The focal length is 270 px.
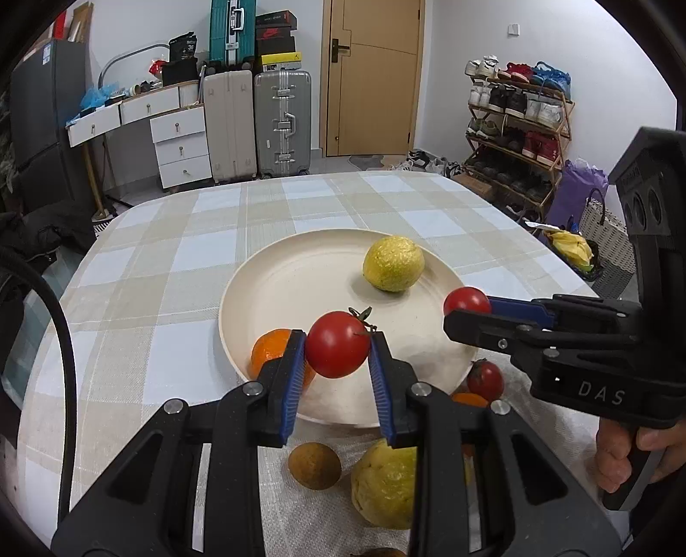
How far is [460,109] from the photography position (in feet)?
7.129

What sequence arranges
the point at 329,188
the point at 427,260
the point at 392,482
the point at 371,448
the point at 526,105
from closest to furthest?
the point at 392,482 < the point at 371,448 < the point at 427,260 < the point at 329,188 < the point at 526,105

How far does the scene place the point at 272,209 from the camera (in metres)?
0.448

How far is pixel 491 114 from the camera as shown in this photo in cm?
160.4

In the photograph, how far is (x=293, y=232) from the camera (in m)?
0.391

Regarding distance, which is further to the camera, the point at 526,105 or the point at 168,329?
the point at 526,105

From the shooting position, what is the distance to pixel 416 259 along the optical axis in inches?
10.44

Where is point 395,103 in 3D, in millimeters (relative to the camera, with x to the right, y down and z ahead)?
(636, -2058, 2607)

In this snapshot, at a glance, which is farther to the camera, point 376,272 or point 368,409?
point 376,272

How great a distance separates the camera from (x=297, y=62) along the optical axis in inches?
59.61

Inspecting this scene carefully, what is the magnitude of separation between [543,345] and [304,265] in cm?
26.0

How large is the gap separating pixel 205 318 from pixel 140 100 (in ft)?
7.055

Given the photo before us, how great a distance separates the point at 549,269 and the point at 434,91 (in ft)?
10.193

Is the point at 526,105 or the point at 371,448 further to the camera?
the point at 526,105

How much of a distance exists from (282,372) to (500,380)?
0.186 meters

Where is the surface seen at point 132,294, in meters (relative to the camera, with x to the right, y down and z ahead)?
(-0.272, 0.023, 0.264)

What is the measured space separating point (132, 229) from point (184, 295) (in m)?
0.266

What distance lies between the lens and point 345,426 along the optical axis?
0.155 metres

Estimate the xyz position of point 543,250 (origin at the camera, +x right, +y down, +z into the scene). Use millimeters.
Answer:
(389, -50, 406)

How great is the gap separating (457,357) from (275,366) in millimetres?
178

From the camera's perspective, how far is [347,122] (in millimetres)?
2598

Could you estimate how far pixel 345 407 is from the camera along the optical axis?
0.181 meters

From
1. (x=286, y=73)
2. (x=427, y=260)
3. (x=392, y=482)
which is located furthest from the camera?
(x=286, y=73)
